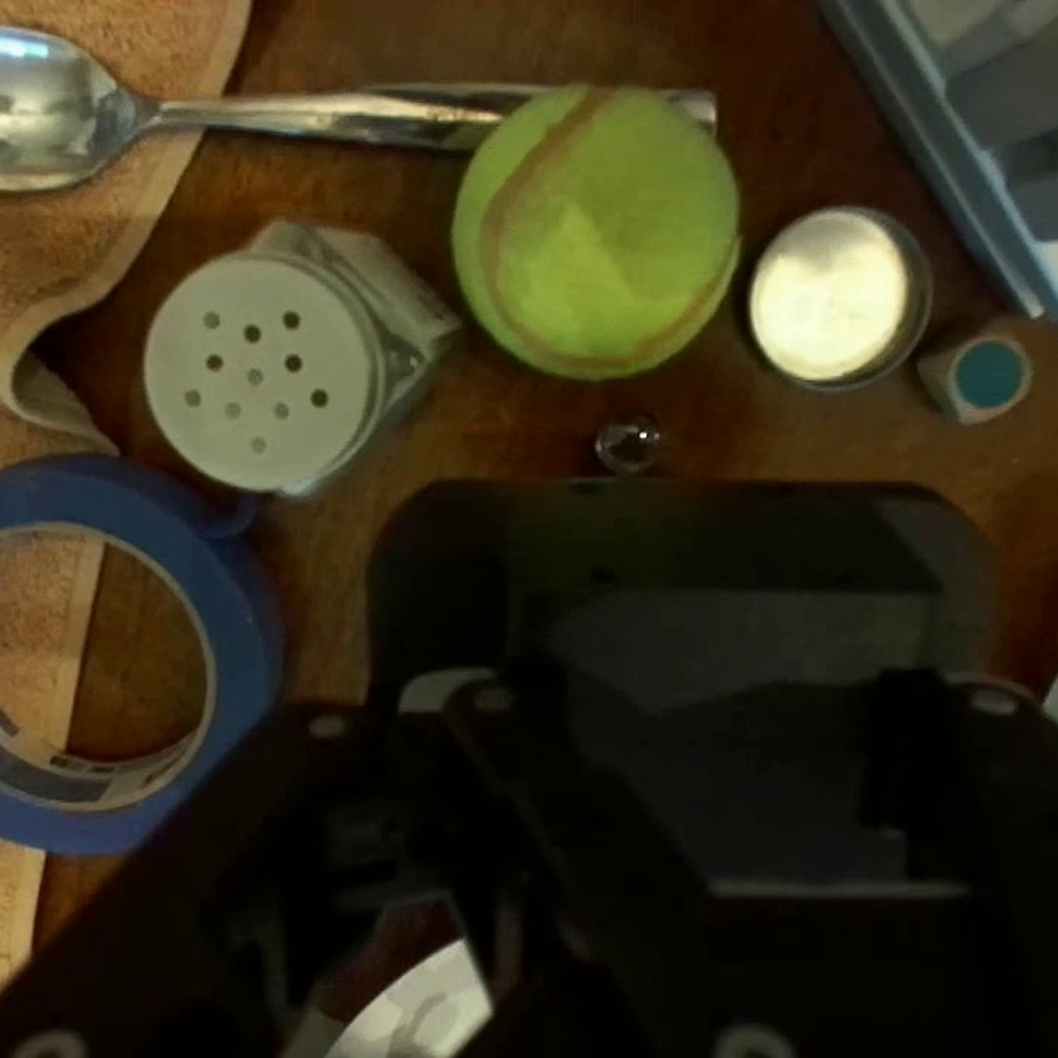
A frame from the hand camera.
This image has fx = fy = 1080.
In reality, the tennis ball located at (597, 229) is 5.9cm wide.
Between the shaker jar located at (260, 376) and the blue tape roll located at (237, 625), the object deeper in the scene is the blue tape roll.
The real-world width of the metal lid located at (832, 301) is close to 4.5cm.
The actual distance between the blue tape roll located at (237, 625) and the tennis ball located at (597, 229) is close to 14.0cm.
